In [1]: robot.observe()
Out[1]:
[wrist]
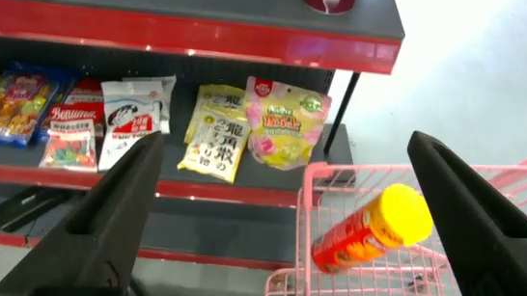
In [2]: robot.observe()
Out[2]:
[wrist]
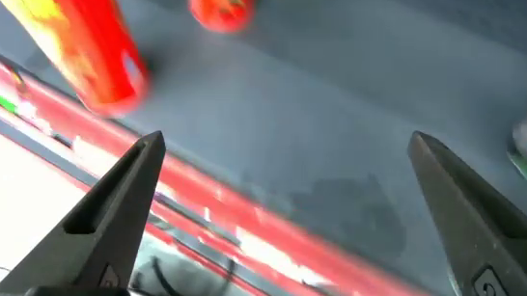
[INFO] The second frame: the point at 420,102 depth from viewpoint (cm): 32.0
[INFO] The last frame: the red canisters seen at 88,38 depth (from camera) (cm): 22.2
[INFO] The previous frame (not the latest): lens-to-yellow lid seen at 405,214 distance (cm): 36.5
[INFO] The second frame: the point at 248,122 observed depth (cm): 29.4
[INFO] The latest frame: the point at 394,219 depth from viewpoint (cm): 26.2
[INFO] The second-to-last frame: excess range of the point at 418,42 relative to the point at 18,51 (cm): 111.9
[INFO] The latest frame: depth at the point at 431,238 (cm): 25.7
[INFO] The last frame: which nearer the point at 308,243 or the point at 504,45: point at 308,243
